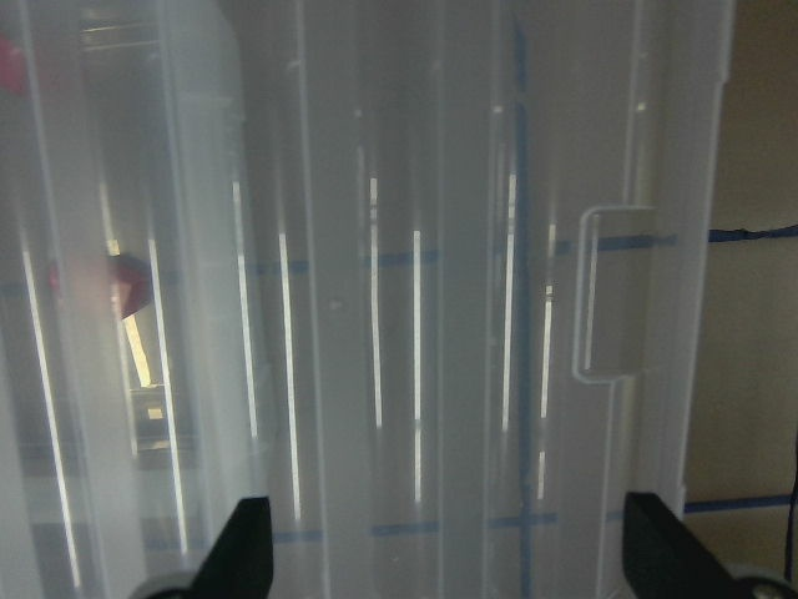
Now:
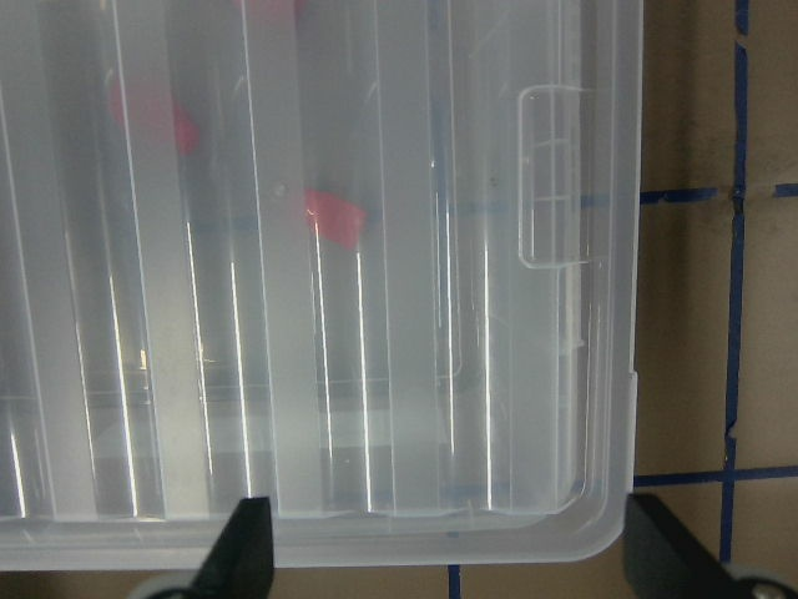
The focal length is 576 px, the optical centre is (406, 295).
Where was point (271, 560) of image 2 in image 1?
on the gripper
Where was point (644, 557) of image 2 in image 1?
on the gripper
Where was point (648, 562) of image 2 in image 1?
on the gripper
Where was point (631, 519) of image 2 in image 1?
on the gripper
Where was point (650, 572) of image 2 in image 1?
on the gripper
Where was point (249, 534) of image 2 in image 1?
on the gripper
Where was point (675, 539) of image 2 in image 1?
on the gripper
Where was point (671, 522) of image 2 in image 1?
on the gripper
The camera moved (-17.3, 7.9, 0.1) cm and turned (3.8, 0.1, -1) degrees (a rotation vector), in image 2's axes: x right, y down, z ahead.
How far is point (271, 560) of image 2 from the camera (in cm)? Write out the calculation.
Same point in image 1: it moves with the camera, so can't triangulate
Depth ≈ 14.6 cm
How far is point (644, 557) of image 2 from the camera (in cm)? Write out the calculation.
Same point in image 1: it moves with the camera, so can't triangulate
Depth ≈ 13.3 cm
